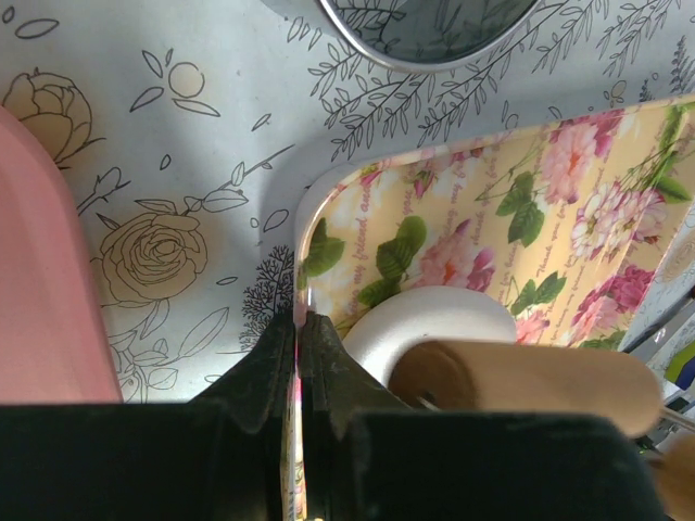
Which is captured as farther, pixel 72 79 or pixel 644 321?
pixel 644 321

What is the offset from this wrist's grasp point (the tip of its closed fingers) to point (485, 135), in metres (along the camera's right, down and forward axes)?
(0.059, -0.061, 0.007)

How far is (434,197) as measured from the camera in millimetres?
156

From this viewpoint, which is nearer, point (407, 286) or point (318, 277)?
point (318, 277)

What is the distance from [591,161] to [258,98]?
147mm

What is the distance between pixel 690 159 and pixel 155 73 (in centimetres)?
24.2

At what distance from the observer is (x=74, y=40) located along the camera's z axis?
84 mm

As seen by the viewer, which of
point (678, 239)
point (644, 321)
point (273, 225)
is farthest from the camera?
point (644, 321)

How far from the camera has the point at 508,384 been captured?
0.13m

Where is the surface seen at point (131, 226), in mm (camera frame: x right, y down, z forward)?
(-52, -8, 107)

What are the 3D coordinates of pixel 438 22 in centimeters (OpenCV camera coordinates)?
(2.4, -6.3, 12.7)

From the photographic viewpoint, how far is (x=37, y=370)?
0.11m

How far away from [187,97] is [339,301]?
8.0cm

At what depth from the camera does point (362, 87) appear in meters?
0.12

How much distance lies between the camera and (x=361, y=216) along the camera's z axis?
0.14m

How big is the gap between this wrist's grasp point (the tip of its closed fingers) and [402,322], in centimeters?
3.4

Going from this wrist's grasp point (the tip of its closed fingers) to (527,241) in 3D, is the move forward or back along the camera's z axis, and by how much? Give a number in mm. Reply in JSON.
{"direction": "forward", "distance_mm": 50}

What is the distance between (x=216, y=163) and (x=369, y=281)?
0.07 metres

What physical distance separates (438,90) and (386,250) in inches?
2.00

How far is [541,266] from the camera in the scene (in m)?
0.21

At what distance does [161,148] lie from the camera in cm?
10.2

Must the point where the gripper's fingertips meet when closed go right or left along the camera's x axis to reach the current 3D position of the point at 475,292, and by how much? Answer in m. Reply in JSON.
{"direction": "right", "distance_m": 0.061}

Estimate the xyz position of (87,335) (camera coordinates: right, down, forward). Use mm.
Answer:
(-65, 19, 112)

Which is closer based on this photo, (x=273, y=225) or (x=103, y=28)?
(x=103, y=28)

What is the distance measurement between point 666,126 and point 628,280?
0.287ft

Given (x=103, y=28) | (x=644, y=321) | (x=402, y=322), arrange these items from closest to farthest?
1. (x=103, y=28)
2. (x=402, y=322)
3. (x=644, y=321)

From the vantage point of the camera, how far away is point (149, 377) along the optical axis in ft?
0.43
